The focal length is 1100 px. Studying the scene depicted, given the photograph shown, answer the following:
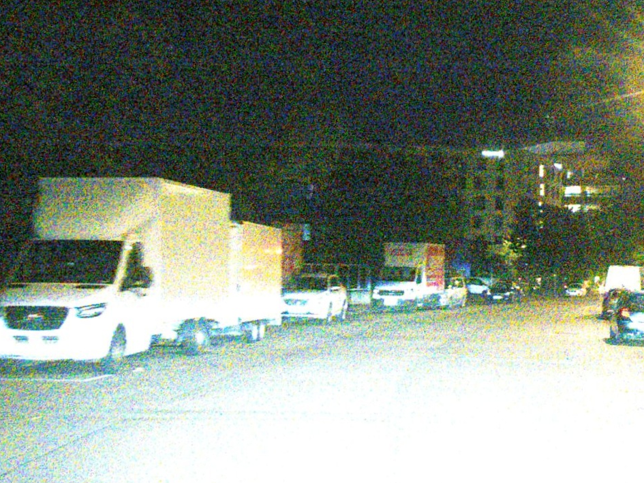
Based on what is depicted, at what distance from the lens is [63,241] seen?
61.8 ft

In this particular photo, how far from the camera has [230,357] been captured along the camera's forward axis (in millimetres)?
22182

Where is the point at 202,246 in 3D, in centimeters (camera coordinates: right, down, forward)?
(-231, 9, 2182)

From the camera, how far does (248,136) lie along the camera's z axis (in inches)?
1435

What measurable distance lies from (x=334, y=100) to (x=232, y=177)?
5262 millimetres

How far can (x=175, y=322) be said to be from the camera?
2025 centimetres

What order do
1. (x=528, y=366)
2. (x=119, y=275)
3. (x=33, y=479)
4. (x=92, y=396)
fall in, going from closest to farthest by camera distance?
(x=33, y=479)
(x=92, y=396)
(x=119, y=275)
(x=528, y=366)

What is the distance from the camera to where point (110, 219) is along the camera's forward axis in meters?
18.9

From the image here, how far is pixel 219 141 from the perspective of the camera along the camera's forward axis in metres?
34.1

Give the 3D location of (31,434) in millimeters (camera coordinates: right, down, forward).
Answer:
(-2826, 1807, 11026)

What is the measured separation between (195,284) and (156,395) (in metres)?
6.49

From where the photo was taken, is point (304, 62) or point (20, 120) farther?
point (304, 62)

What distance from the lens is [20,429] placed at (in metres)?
11.6

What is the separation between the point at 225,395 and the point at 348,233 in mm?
45477

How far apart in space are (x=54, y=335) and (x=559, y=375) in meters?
8.43

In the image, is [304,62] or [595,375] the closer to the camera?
[595,375]

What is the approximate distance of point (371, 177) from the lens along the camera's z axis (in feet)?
198

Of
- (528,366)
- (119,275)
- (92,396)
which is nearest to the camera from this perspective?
(92,396)

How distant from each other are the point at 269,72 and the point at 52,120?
13.3m

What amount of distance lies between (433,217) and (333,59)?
22.9 m

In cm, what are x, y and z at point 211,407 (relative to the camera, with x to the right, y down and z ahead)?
(-134, 193, 1356)

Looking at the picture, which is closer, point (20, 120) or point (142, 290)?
point (142, 290)

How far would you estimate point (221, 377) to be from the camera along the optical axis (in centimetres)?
1766
